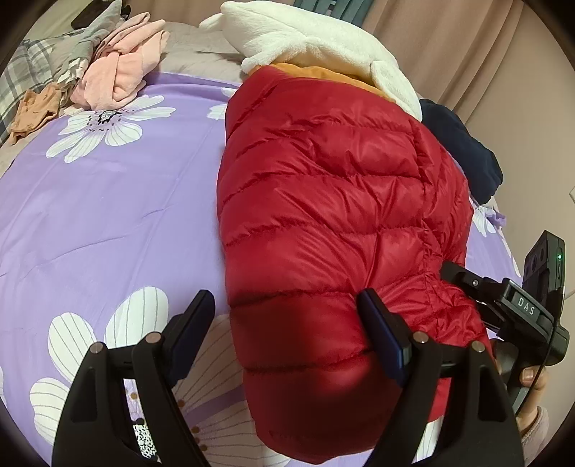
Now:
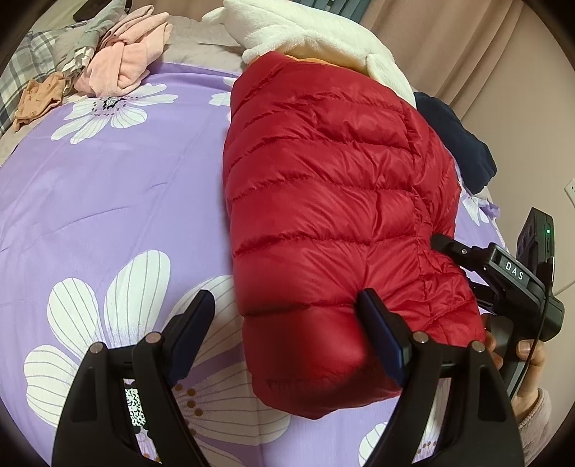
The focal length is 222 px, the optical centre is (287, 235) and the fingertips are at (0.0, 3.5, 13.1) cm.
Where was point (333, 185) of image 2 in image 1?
[331, 233]
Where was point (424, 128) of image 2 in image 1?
[435, 149]
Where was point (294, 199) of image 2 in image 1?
[291, 249]
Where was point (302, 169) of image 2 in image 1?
[298, 215]
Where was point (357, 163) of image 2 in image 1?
[358, 205]
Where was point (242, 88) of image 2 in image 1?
[236, 109]
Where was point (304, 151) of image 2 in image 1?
[300, 191]
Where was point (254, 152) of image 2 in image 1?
[247, 190]
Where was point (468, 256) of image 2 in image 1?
[480, 289]
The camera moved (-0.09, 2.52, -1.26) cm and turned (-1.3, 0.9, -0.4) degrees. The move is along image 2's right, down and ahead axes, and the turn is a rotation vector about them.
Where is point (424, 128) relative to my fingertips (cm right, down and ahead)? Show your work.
In image 1: (435, 149)
Lens distortion: too large to triangulate
Depth ≈ 14.0 cm
Right of the camera ≈ 11.1 cm
Down from the camera ≈ -8.7 cm
From the fingertips = (right, down, depth) − fingertips = (11.1, -8.7, 14.0) − (0.0, 3.5, 13.1) = (11.1, -12.2, 0.9) cm
Between the fingers? no
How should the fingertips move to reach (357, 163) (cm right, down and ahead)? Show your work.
In image 1: (358, 205)
Lens distortion: too large to triangulate
Depth ≈ 12.0 cm
Right of the camera ≈ 4.1 cm
Down from the camera ≈ -4.2 cm
From the fingertips = (right, down, depth) − fingertips = (4.1, -4.2, 12.0) − (0.0, 3.5, 13.1) = (4.1, -7.7, -1.1) cm
Between the fingers? no
